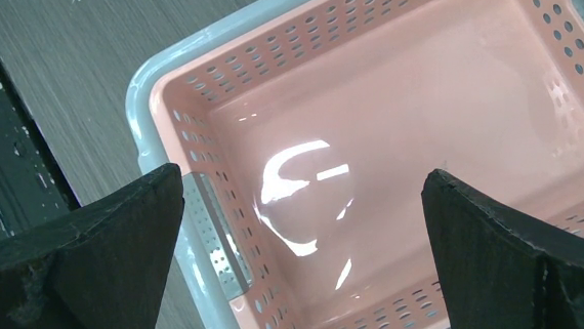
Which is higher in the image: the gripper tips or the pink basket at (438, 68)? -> The pink basket at (438, 68).
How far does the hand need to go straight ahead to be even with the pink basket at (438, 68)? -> 18.7 cm.
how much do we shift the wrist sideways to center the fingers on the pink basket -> Right 10.8 cm.
